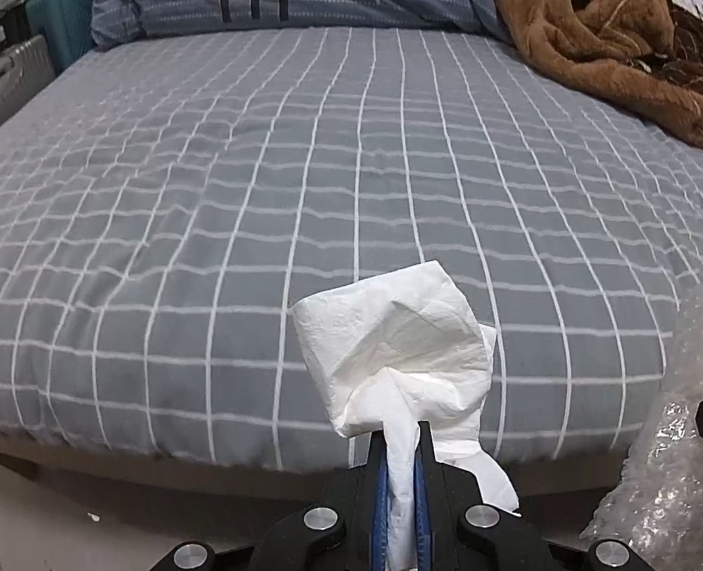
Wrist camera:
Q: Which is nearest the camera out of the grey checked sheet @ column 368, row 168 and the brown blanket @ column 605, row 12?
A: the grey checked sheet
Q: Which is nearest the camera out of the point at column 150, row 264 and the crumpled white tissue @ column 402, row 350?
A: the crumpled white tissue @ column 402, row 350
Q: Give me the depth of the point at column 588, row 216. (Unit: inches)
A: 14.5 in
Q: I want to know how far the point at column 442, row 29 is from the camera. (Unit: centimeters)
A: 81.7 cm
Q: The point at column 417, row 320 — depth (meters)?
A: 0.113 m
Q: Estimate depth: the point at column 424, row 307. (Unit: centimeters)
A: 11.2 cm
